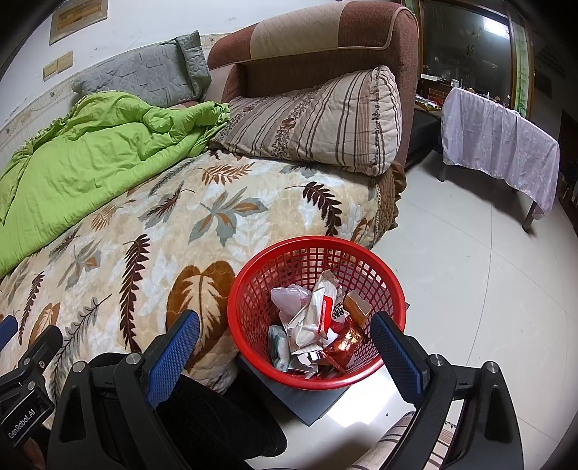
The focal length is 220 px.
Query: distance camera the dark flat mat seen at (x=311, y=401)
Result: roughly 12.0 inches
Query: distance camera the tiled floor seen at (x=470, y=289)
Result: roughly 28.0 inches
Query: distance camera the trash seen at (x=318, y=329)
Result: roughly 10.7 inches
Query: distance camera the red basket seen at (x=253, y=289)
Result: roughly 11.6 inches
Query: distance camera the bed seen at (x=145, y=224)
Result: roughly 15.8 inches
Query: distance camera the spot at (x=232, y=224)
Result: roughly 14.6 inches
